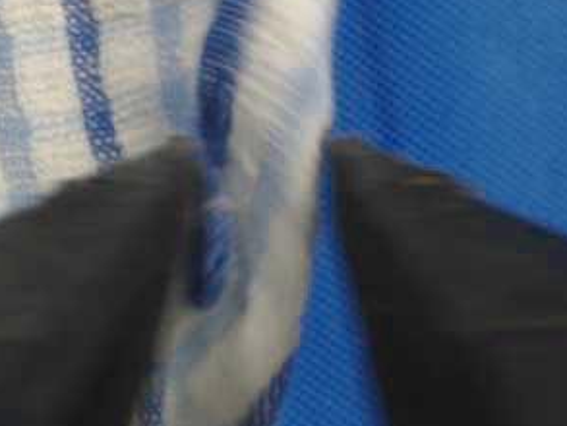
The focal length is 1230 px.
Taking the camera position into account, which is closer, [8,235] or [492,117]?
[8,235]

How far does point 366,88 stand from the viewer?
188 mm

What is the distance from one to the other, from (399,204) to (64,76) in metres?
0.073

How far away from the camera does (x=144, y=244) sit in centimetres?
14.2

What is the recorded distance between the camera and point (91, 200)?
0.427 ft

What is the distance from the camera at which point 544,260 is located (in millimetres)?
111

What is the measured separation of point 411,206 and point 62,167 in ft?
0.240

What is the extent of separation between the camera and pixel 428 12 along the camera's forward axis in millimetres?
189

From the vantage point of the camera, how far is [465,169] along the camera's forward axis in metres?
0.190

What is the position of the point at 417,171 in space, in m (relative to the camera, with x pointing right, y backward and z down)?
(0.015, -0.143, -0.005)

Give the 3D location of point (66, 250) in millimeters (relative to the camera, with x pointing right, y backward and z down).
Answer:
(-20, -115, 4)

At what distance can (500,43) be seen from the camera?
0.190 metres

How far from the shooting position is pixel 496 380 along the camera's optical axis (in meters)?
0.100

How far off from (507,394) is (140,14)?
107 mm

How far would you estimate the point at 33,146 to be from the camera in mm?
186

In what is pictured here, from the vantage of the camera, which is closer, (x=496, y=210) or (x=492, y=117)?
(x=496, y=210)

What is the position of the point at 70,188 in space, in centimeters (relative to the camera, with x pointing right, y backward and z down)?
(-2.3, -13.5, -0.3)

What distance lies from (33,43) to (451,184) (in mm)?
78

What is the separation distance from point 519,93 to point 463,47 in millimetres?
11

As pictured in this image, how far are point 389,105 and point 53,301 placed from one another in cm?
9.2
